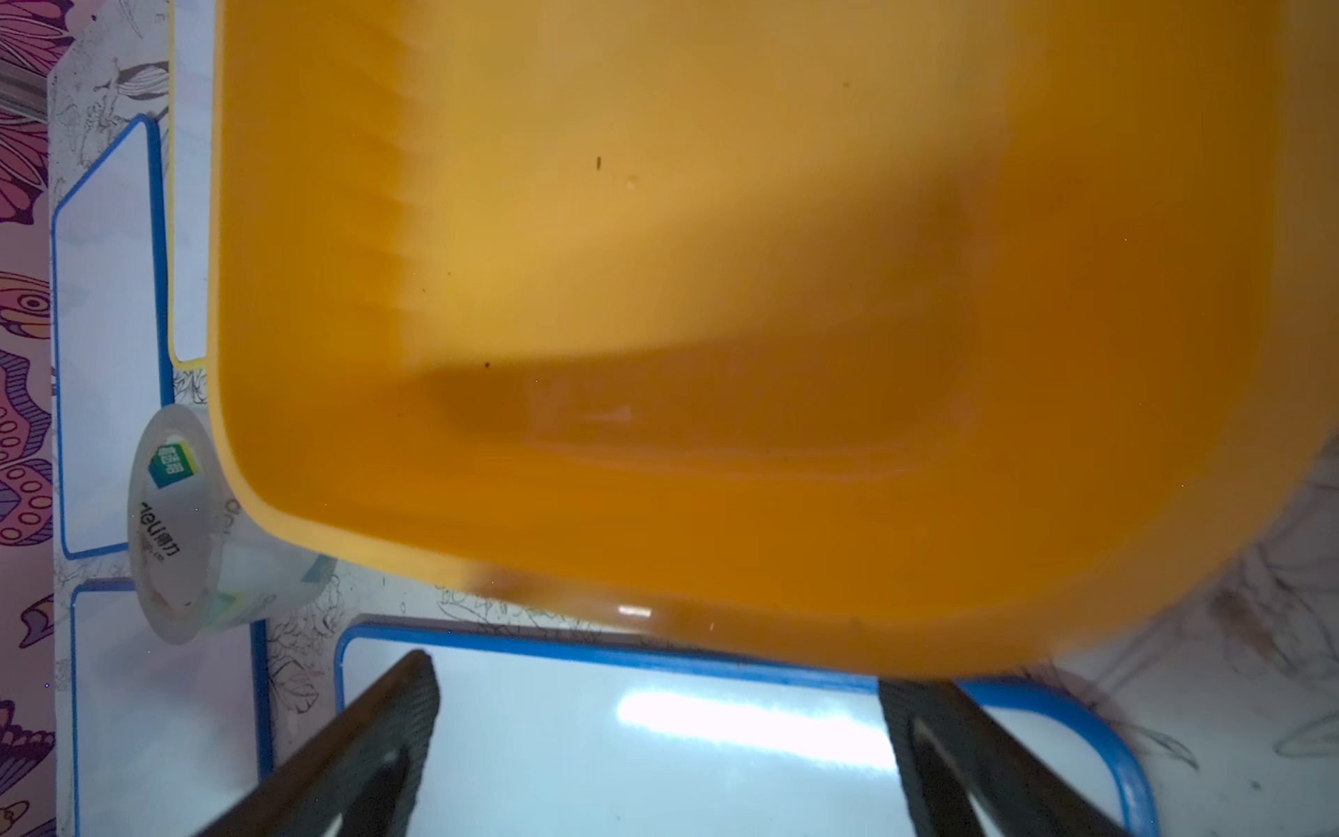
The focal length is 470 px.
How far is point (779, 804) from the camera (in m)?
0.142
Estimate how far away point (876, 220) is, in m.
0.130
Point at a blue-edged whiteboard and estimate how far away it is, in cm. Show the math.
Pixel: (109, 236)
Endpoints: (106, 151), (119, 550)
Size in the image = sqrt((119 - 106)**2 + (550 - 151)**2) = 399 px
Actual size ~ 30.9 cm
Distance from the camera = focal length * actual size / size in the image = 470 * 30.9 / 399 = 36.4 cm
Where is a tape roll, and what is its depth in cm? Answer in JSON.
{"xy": [216, 573], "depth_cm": 20.3}
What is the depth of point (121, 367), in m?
0.370
